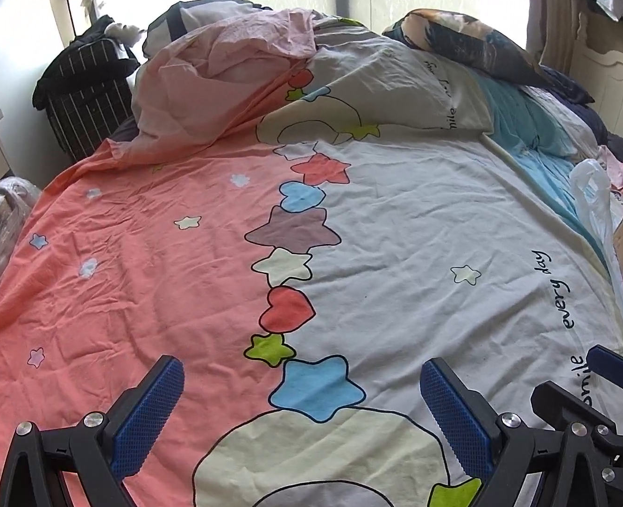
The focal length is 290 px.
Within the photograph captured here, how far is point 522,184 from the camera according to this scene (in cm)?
38.0

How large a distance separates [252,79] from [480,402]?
529 millimetres

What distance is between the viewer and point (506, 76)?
0.483 m

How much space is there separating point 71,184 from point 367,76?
57.4 centimetres

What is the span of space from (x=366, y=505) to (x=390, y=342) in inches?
5.12

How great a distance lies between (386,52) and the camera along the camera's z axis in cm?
43.4

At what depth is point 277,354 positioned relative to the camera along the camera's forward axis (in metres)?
0.217

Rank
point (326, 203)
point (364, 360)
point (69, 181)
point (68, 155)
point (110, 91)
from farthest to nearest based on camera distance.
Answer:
1. point (68, 155)
2. point (110, 91)
3. point (69, 181)
4. point (326, 203)
5. point (364, 360)

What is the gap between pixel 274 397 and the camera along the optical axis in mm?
195

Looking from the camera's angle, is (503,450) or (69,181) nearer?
(503,450)

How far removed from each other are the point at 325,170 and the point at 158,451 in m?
0.378

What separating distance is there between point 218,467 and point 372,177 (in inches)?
14.48

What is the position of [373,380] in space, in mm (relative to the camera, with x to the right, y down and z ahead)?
(48, 95, 200)

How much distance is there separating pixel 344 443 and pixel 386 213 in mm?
246

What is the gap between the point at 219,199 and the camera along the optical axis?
13.98 inches

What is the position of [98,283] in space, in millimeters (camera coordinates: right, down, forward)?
(-249, 30, 269)

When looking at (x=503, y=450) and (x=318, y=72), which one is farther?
(x=318, y=72)

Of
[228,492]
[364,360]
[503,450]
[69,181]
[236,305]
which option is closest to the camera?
[503,450]

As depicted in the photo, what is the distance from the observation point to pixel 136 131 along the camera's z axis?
0.539 meters

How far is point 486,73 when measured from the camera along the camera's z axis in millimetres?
494

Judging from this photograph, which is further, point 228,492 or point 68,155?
point 68,155

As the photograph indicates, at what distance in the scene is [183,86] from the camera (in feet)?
1.301

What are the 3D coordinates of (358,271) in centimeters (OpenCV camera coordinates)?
(4.4, 1.6, 27.0)
